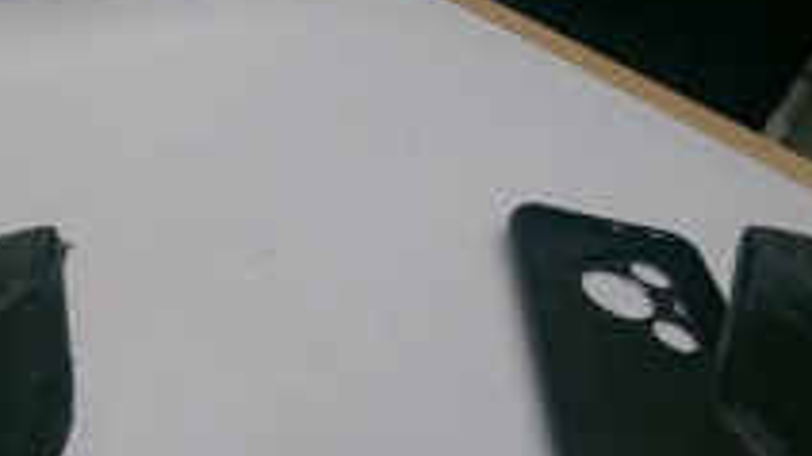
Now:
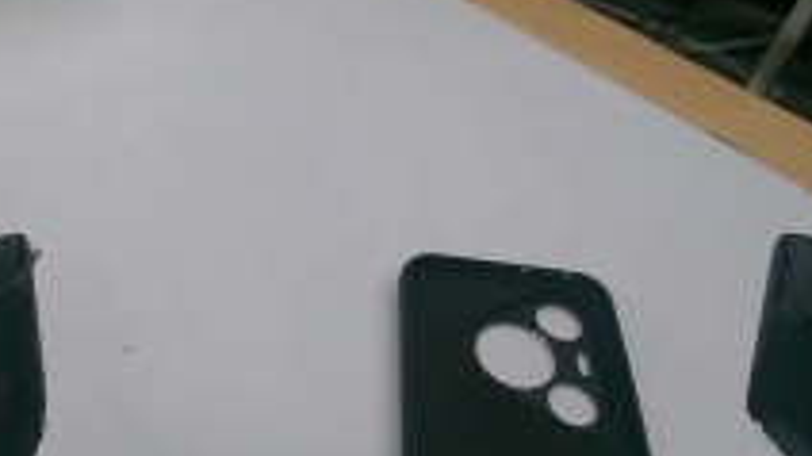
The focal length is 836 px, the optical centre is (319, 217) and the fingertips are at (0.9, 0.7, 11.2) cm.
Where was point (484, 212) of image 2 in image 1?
[568, 188]
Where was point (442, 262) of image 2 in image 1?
[544, 212]
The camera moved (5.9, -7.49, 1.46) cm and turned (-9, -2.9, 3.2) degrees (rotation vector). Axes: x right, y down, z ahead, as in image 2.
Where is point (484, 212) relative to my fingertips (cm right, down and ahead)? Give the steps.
In image 1: (568, 188)
Lens distortion: small
Without the rotation = (568, 188) rotated by (9, 2.9, -3.2) degrees = (614, 37)
Shift in y = 37 - 212 = -175 px
Pixels from centre = 37 - 217 = -180 px
Depth = (focal length * move down - pixels from centre * move ahead) / shift = (836 * (-7.49) - (-180) * 1.46) / (-175) = (-6261.64 - (-262.8)) / (-175) = -5998.84 / (-175) = 34.3 cm
Right of the camera = (x - centre x) * depth / focal length = (484 - 319) * 34.3 / 836 = 6.8 cm
Down from the camera = (y - centre y) * depth / focal length = (212 - 217) * 34.3 / 836 = -0.2 cm
Offset = (right, down, depth) - fingertips = (6.8, -0.2, 34.3) - (0.9, 0.7, 11.2) = (5.9, -0.9, 23.1) cm
Would closing now pinch that exact spot? no
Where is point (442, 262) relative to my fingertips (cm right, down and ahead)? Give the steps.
In image 1: (544, 212)
Lens distortion: small
Without the rotation = (544, 212) rotated by (9, 2.9, -3.2) degrees = (589, 64)
Shift in y = 64 - 262 = -198 px
Pixels from centre = 64 - 217 = -153 px
Depth = (focal length * move down - pixels from centre * move ahead) / shift = (836 * (-7.49) - (-153) * 1.46) / (-198) = (-6261.64 - (-223.38)) / (-198) = -6038.26 / (-198) = 30.5 cm
Right of the camera = (x - centre x) * depth / focal length = (442 - 319) * 30.5 / 836 = 4.5 cm
Down from the camera = (y - centre y) * depth / focal length = (262 - 217) * 30.5 / 836 = 1.6 cm
Offset = (right, down, depth) - fingertips = (4.5, 1.6, 30.5) - (0.9, 0.7, 11.2) = (3.6, 0.9, 19.3) cm
Would closing now pinch that exact spot? no
